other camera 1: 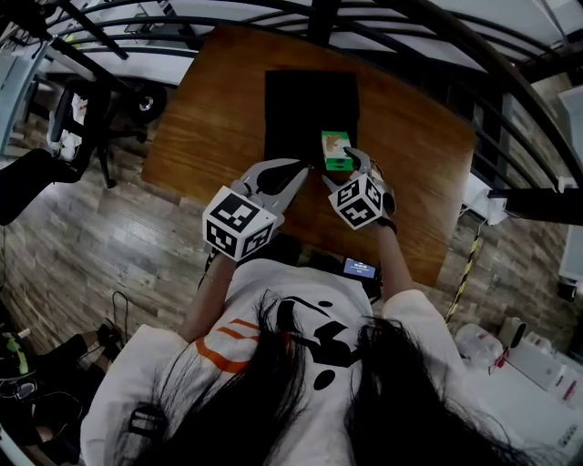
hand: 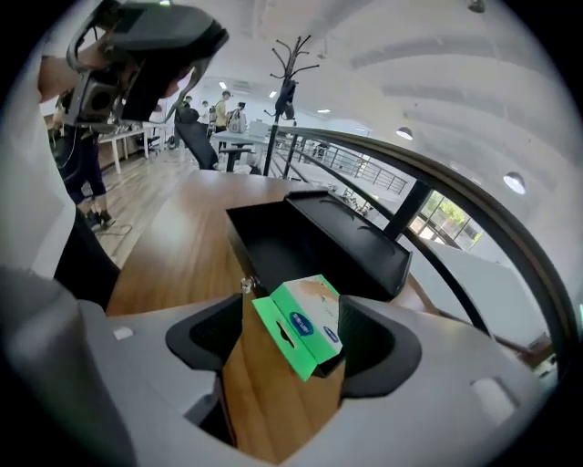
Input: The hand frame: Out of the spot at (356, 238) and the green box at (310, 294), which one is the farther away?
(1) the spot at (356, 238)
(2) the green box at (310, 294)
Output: 1
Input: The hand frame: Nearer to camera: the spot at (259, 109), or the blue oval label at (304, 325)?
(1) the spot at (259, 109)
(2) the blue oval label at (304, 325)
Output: 2
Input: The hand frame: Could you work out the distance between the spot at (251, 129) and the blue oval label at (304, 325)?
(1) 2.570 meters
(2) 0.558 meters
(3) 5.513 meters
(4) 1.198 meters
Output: 1
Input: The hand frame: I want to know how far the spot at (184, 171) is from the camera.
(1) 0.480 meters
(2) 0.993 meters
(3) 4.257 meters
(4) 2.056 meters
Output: 4
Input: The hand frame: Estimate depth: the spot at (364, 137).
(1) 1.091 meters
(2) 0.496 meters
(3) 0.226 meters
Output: 2
